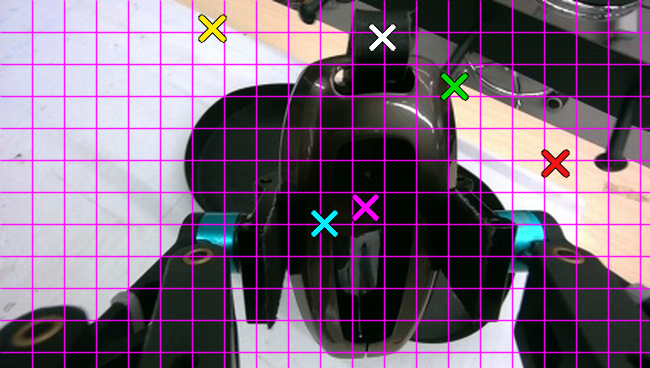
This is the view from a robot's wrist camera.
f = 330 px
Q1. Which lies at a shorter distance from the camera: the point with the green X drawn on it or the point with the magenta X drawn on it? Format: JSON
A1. {"estimate": "point with the magenta X drawn on it"}

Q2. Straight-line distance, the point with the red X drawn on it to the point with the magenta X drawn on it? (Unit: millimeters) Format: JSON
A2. {"estimate_mm": 353}

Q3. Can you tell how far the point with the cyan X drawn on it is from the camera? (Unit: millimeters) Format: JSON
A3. {"estimate_mm": 83}

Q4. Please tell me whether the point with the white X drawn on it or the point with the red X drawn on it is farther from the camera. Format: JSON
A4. {"estimate": "point with the red X drawn on it"}

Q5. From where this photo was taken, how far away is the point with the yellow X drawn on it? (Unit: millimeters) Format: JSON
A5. {"estimate_mm": 396}

